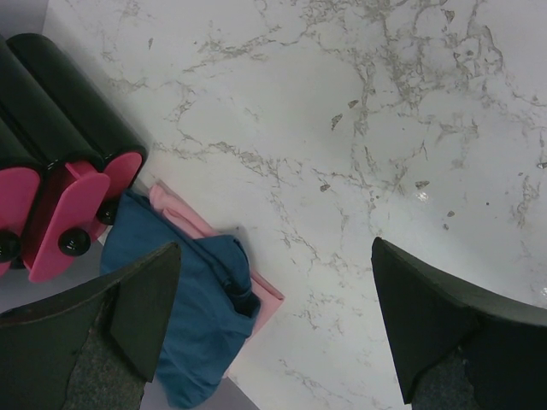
**The point at (x=130, y=148): how much farther than the point at (x=122, y=395)?**
27.8 centimetres

**Is the point at (x=261, y=262) located more distant from the camera compared to the point at (x=441, y=219)? Write 1 for yes and 0 for no.**
1

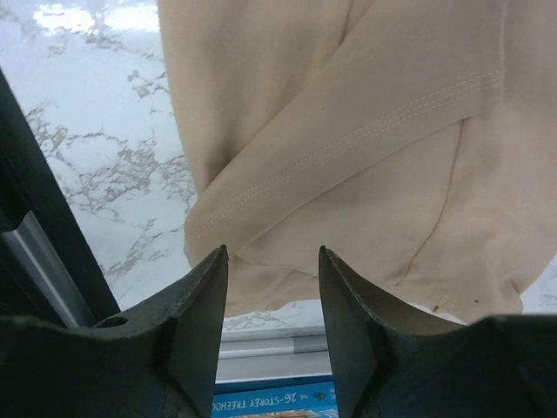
**The point at (x=514, y=250): how much farther than the point at (x=71, y=57)?**
5.9 centimetres

**Is the point at (x=333, y=251) located more distant from the camera compared to the point at (x=424, y=153)? Write 1 for yes and 0 for no.**
1

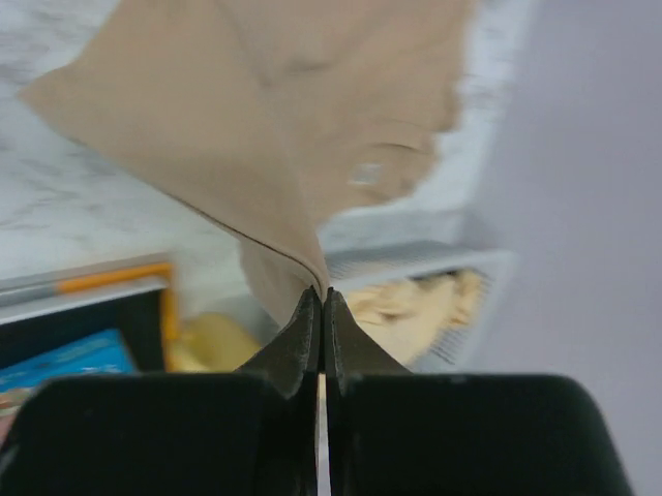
**The point at (x=353, y=144): how much farther than the point at (x=120, y=467)?**
35.1 centimetres

**Is the point at (x=554, y=399) located more distant from the camera compared to the point at (x=452, y=220)? Write 1 for yes and 0 for no.**
0

